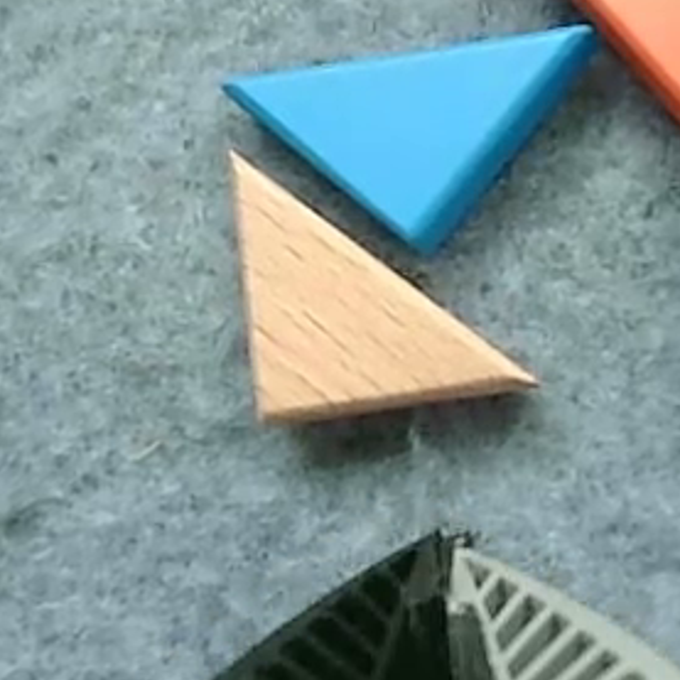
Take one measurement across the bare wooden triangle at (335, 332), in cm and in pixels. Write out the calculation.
True span ≈ 2.3 cm
Edges: (271, 419), (385, 266)
Apparent span = √((385 − 271)² + (419 − 266)²) = 191 px
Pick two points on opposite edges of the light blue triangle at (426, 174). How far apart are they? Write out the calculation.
True span ≈ 2.4 cm
Edges: (408, 55), (437, 246)
Apparent span = √((437 − 408)² + (246 − 55)²) = 193 px
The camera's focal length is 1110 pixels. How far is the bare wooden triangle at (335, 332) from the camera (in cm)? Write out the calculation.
Depth = focal length × true span ÷ apparent span = 1110 × 2.3 ÷ 191 = 13.4 cm
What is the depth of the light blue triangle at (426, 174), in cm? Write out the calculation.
Depth = focal length × true span ÷ apparent span = 1110 × 2.4 ÷ 193 = 13.8 cm
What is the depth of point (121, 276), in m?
0.149
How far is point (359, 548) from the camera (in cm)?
14.1
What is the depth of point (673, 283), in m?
0.138
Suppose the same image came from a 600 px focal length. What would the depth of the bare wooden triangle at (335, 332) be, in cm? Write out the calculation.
Depth = focal length × true span ÷ apparent span = 600 × 2.3 ÷ 191 = 7.2 cm
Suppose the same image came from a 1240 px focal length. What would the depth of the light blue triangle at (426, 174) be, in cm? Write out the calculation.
Depth = focal length × true span ÷ apparent span = 1240 × 2.4 ÷ 193 = 15.4 cm
